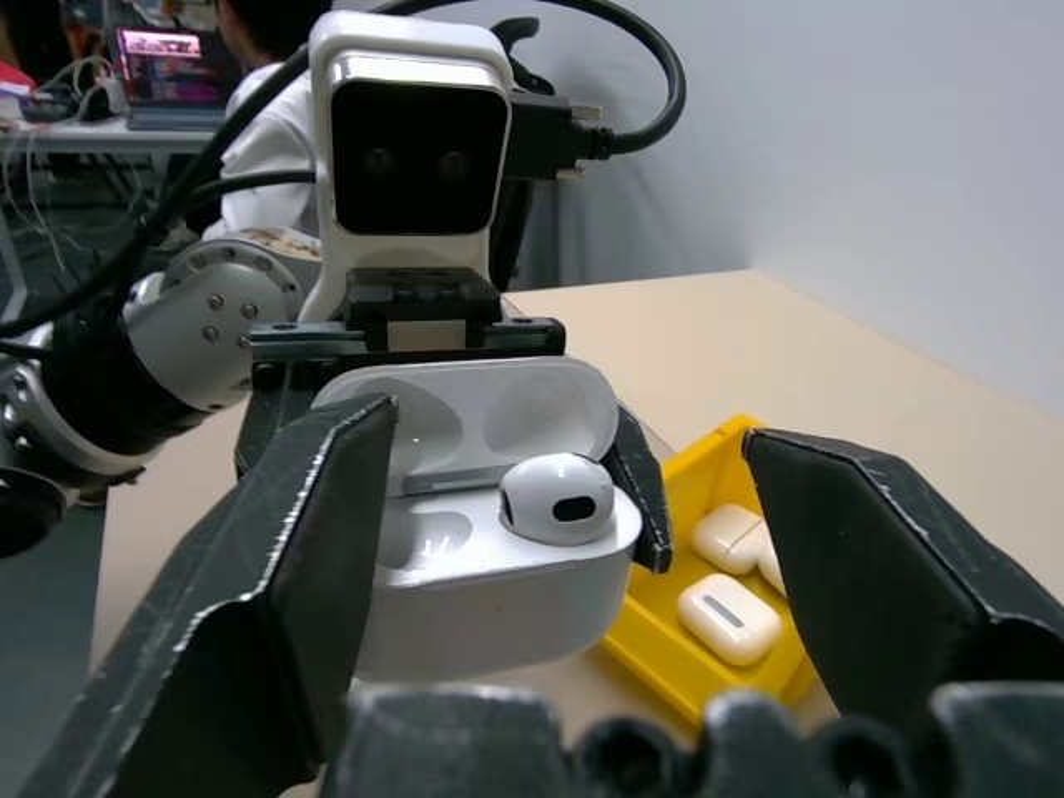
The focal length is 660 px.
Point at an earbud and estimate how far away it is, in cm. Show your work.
Position in the image: (556, 497)
Opposite edges: (501, 499), (614, 499)
Apparent size = 614 - 501 = 113 px
Real size: about 1.9 cm
Distance from the camera = focal length * real size / apparent size = 660 * 1.9 / 113 = 11.1 cm
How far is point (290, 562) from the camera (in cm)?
6.0
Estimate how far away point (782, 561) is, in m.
0.09
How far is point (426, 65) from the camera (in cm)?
13.7
